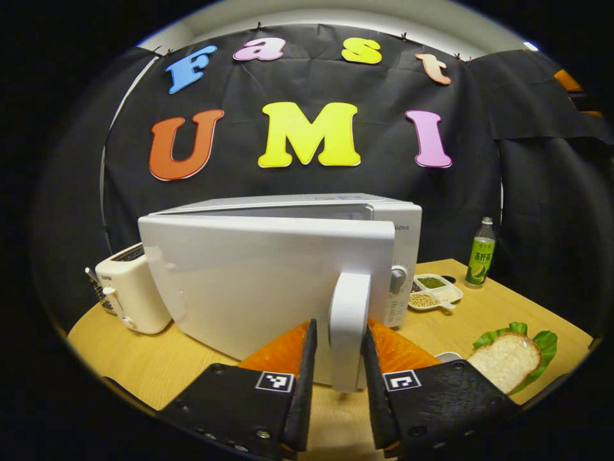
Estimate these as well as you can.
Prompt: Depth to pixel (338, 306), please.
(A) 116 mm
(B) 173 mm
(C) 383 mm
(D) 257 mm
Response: (A) 116 mm

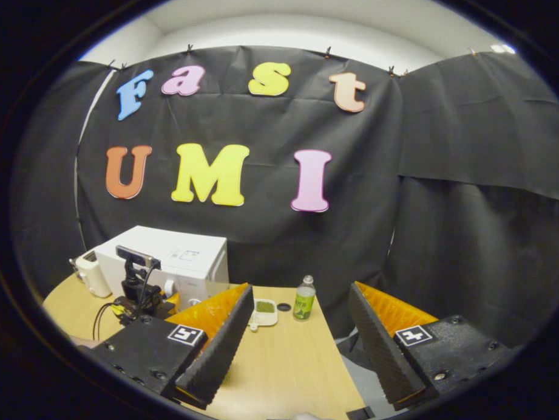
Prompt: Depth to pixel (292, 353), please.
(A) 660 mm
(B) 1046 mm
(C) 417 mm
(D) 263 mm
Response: (C) 417 mm

